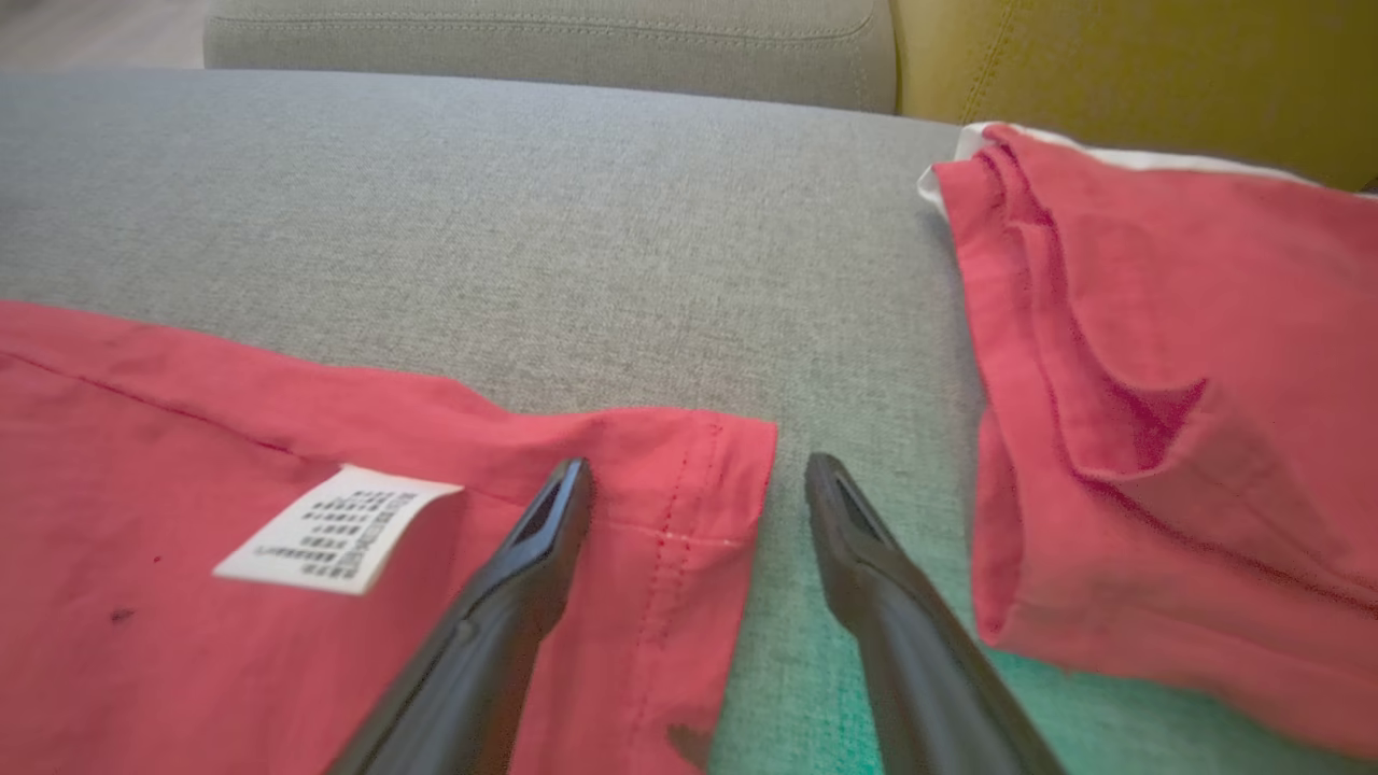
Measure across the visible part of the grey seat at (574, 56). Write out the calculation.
Real size ≈ 53.1 cm
Edges: (205, 56), (895, 56)
Apparent size = 895 - 205 = 690 px
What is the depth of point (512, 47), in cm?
36.2
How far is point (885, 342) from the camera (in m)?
0.138
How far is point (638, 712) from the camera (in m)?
0.088
